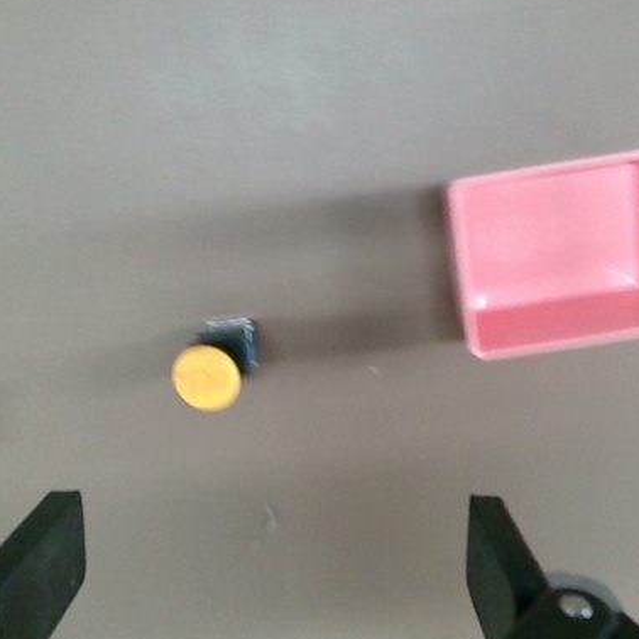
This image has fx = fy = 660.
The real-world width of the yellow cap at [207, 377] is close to 4.1cm.
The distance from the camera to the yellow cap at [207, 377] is 39.2cm.
